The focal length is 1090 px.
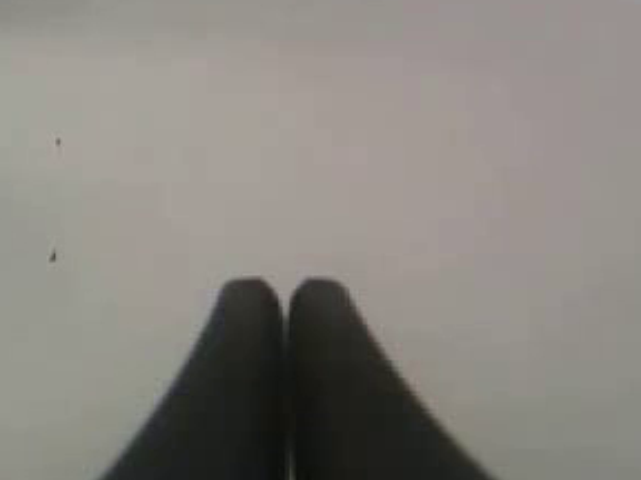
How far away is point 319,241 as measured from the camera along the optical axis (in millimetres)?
355

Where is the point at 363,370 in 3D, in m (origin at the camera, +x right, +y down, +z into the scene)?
(0.004, 0.011, 0.100)

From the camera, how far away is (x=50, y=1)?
446 millimetres

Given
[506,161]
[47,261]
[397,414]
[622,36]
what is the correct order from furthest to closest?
[622,36] → [506,161] → [47,261] → [397,414]

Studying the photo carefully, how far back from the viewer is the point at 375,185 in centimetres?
37.9

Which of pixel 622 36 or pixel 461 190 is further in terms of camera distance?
pixel 622 36

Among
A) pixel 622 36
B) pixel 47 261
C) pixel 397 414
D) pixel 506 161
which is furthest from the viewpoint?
pixel 622 36

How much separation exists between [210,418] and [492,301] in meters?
0.263

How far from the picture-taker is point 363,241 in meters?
0.357

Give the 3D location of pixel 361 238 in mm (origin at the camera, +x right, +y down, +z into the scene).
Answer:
(13, -1, 358)

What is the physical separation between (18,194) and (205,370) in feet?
0.893

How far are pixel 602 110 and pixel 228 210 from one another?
0.160 meters

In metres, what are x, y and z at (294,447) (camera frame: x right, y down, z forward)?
(-0.002, 0.018, 0.099)

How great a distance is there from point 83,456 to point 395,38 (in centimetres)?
23.7

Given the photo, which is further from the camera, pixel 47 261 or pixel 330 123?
pixel 330 123

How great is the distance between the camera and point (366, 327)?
1.078 feet

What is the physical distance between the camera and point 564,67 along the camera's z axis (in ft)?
1.478

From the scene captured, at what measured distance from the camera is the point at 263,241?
0.352m

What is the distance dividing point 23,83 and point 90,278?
0.351 ft

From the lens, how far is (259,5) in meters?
0.462

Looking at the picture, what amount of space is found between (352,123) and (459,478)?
0.327m

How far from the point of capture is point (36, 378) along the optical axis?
30.1 centimetres
